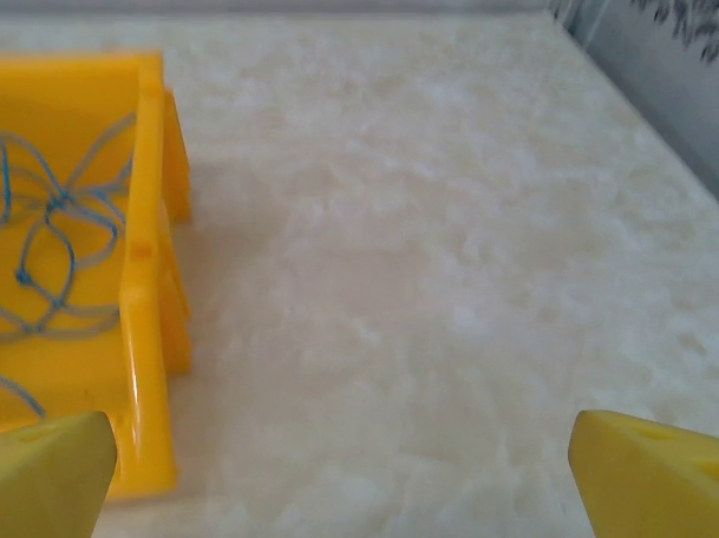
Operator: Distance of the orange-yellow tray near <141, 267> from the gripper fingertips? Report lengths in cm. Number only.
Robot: 8.2
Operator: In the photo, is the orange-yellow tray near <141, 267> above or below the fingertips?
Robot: above
